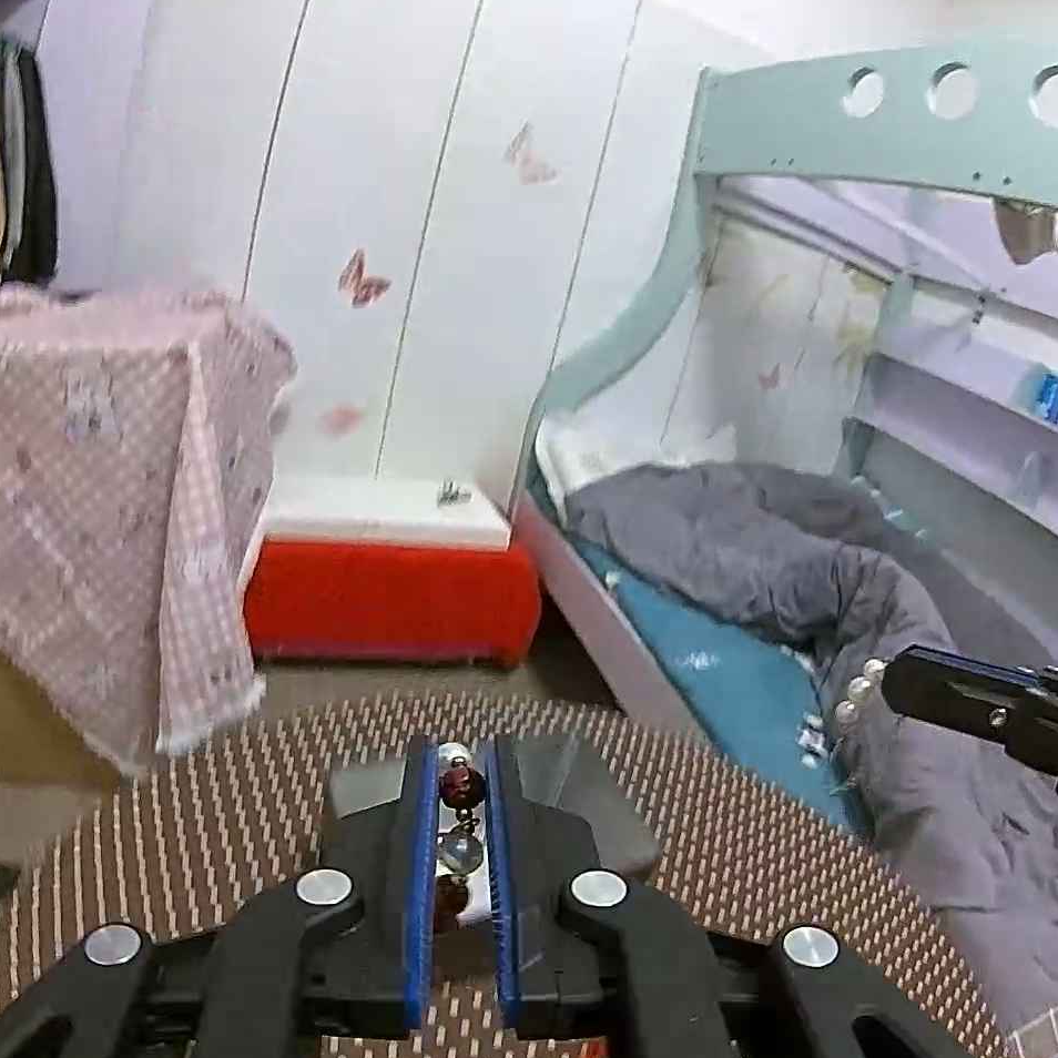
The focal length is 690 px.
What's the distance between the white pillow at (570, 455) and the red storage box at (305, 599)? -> Approximately 72.3 cm.
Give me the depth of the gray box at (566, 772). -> Approximately 34.0 cm.
